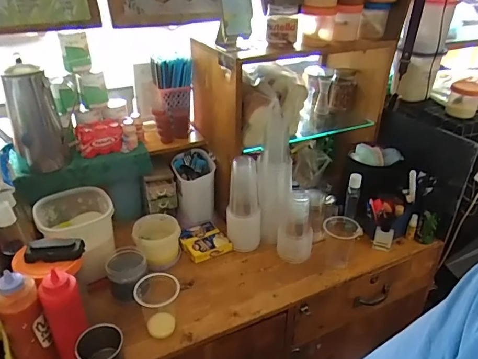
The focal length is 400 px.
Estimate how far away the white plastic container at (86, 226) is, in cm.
95.2
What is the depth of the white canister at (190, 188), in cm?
117.2
